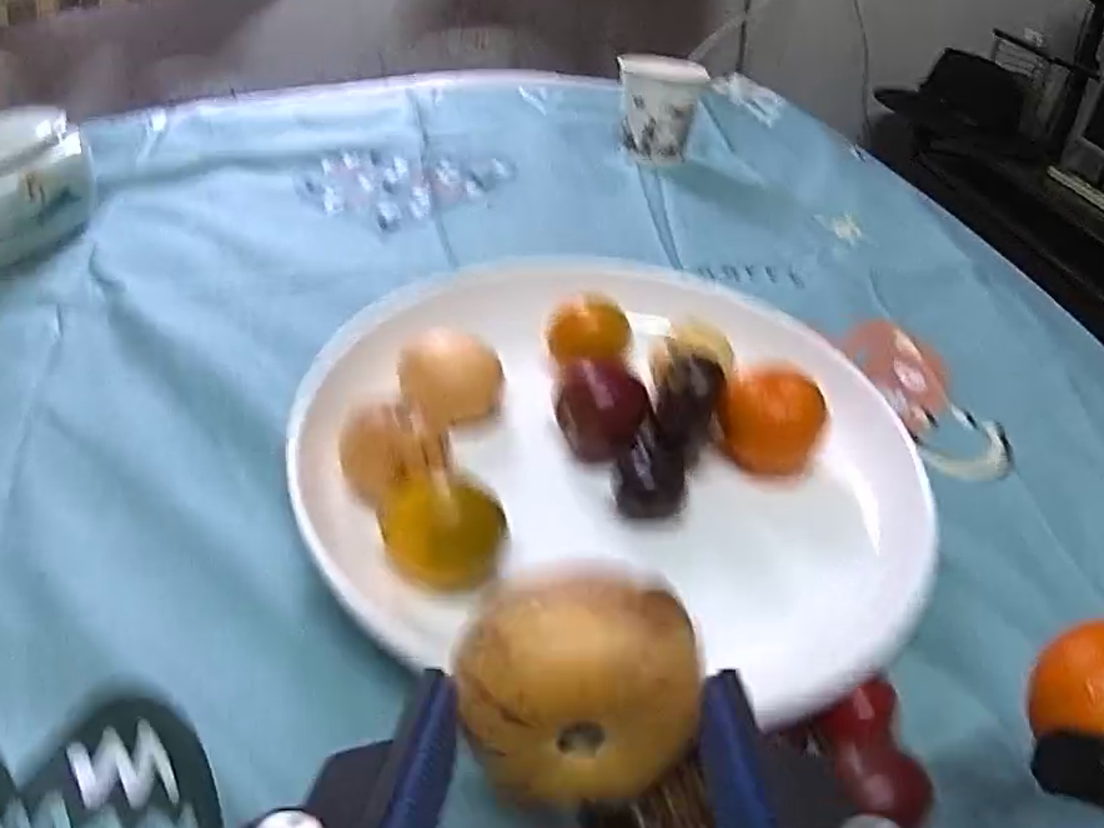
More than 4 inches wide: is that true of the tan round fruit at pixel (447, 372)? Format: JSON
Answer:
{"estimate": false}
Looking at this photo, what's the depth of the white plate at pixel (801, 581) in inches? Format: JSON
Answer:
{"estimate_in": 11.4}
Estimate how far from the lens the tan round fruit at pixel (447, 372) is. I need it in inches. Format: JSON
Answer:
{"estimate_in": 12.3}
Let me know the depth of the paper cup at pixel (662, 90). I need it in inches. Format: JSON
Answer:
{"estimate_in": 21.2}
